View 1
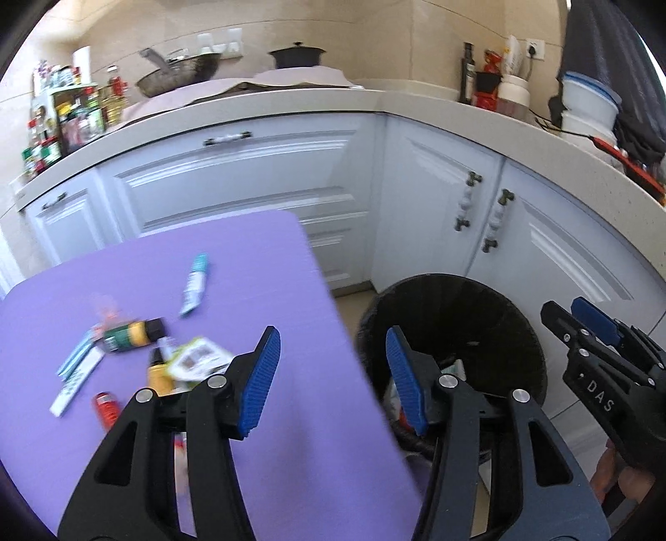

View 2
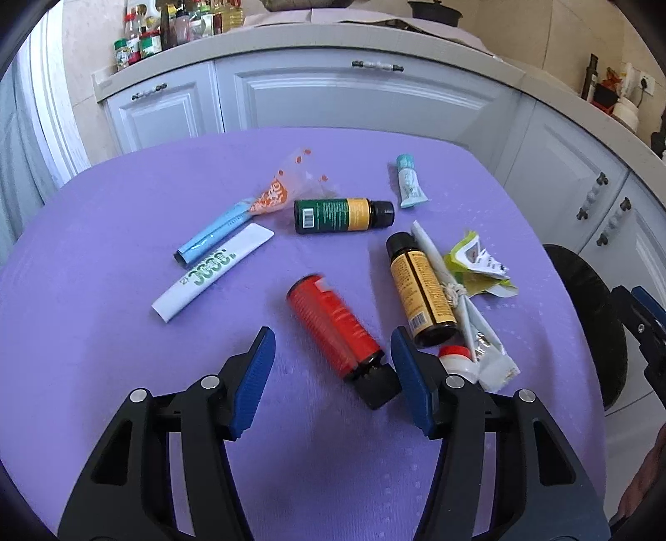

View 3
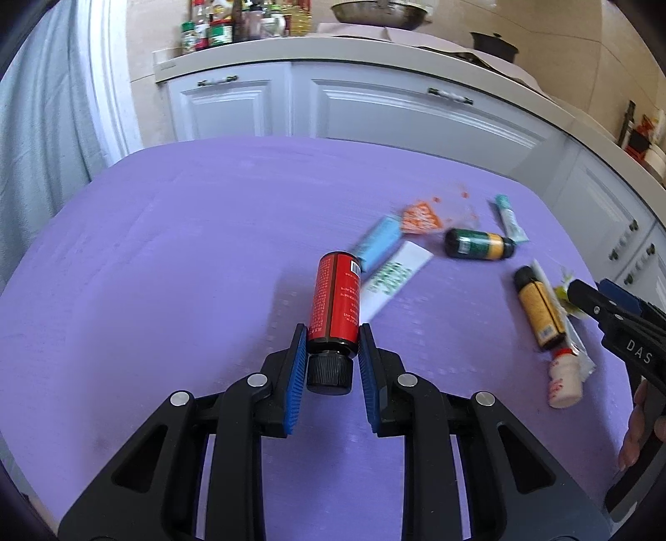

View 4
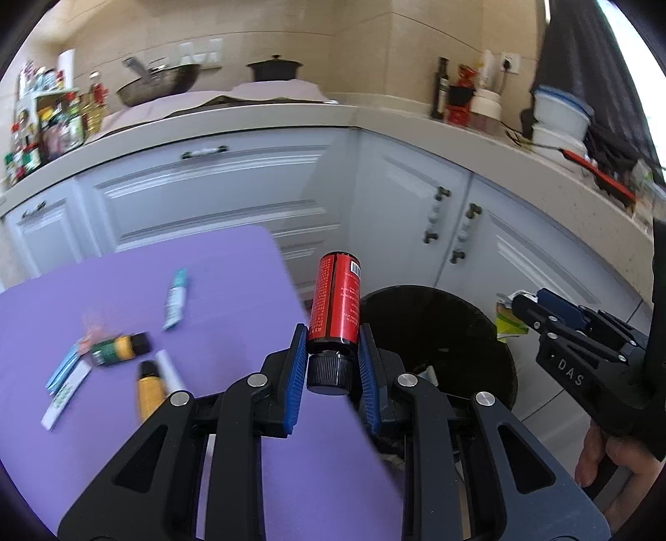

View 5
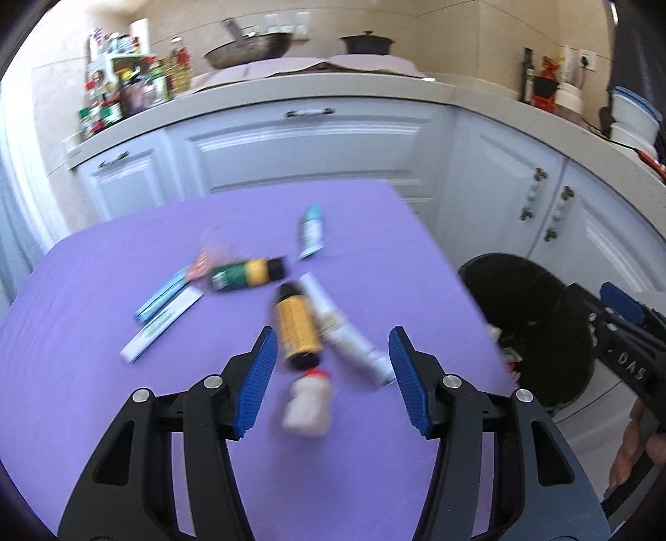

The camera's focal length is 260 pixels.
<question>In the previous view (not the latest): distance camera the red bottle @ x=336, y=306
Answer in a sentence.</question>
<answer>The image puts the red bottle @ x=336, y=306 at a depth of 11.4 cm.</answer>
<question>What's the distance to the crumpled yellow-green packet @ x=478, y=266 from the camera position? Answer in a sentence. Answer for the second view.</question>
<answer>The distance between the camera and the crumpled yellow-green packet @ x=478, y=266 comes out to 13.1 cm.</answer>
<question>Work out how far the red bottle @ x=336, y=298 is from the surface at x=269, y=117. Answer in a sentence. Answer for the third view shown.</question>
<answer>The Euclidean distance from the red bottle @ x=336, y=298 to the surface at x=269, y=117 measures 63.9 cm.</answer>
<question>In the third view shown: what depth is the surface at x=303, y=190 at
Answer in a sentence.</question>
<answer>The surface at x=303, y=190 has a depth from the camera of 24.5 cm.</answer>
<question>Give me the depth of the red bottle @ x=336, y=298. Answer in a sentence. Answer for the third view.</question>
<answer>The z-distance from the camera to the red bottle @ x=336, y=298 is 11.7 cm.</answer>
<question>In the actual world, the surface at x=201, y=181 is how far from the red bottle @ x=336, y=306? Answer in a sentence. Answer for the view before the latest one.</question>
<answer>The distance from the surface at x=201, y=181 to the red bottle @ x=336, y=306 is 60.9 cm.</answer>
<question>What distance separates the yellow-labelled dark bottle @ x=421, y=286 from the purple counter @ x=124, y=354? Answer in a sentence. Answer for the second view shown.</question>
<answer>As the crow flies, the yellow-labelled dark bottle @ x=421, y=286 to the purple counter @ x=124, y=354 is 17.9 cm.</answer>
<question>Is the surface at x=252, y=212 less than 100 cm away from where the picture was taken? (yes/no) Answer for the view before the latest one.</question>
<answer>yes</answer>
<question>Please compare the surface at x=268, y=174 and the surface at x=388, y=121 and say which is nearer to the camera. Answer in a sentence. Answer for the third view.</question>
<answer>Looking at the surface at x=268, y=174 and the surface at x=388, y=121, what sits nearer the lens is the surface at x=268, y=174.</answer>
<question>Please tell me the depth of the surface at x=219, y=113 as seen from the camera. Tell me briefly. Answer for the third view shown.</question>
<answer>The surface at x=219, y=113 is at a depth of 56.4 cm.</answer>
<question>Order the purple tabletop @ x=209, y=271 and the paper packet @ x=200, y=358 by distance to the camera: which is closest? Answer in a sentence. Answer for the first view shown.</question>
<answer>Of the purple tabletop @ x=209, y=271 and the paper packet @ x=200, y=358, the shallower in depth is the paper packet.</answer>
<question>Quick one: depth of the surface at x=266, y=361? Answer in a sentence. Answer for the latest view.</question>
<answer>The distance between the lens and the surface at x=266, y=361 is 10.2 cm.</answer>
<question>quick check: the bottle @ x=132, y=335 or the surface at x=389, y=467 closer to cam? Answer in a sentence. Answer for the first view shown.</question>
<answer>Out of the bottle @ x=132, y=335 and the surface at x=389, y=467, closest to the camera is the surface at x=389, y=467.</answer>
